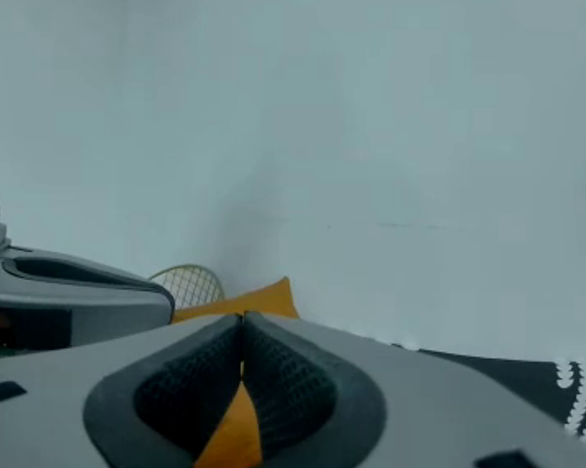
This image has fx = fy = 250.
How far does the spot at pixel (121, 31) lie from the point of view of this shot? 32.2 inches
What's the camera depth reading for the spot at pixel (79, 17)? 24.0 inches
What is the depth value of the spot at pixel (192, 285)? 34.1 inches
I want to know how far the spot at pixel (257, 285) is from the camera. 30.0 inches
Looking at this photo, what's the depth of the spot at pixel (153, 58)? 33.6 inches
Farther one, the spot at pixel (356, 208) or the spot at pixel (167, 102)? The spot at pixel (167, 102)
Judging from the image, how far is the spot at pixel (192, 285) from the spot at pixel (167, 102)? 29.8 inches
